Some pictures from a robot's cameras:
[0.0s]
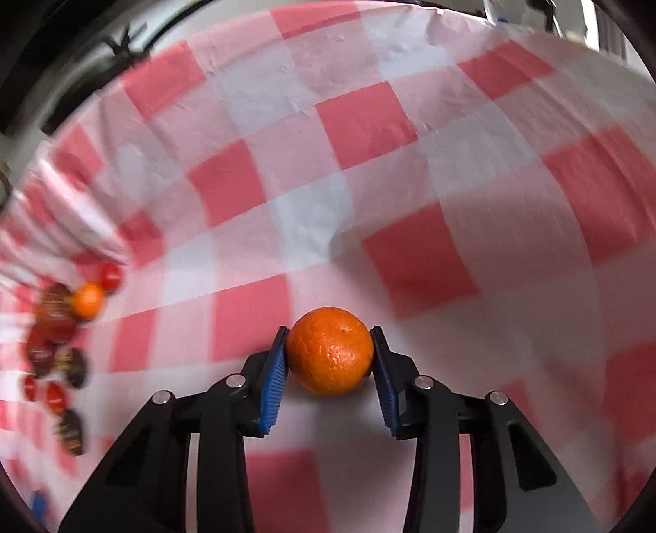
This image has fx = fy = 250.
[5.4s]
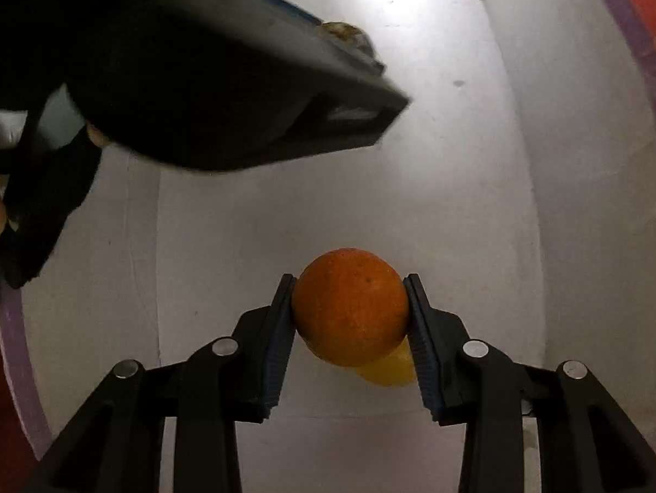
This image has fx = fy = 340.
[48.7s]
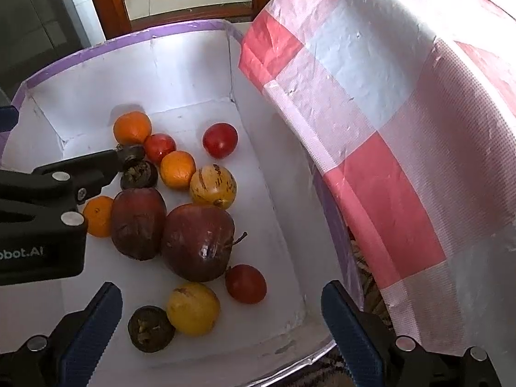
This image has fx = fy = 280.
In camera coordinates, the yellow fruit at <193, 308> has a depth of 21.6 cm.
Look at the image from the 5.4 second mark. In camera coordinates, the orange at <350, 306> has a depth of 9.3 cm.
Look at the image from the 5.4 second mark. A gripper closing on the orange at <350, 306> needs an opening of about 3.6 cm.
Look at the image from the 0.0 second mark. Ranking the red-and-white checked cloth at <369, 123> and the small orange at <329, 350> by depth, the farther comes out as the red-and-white checked cloth.
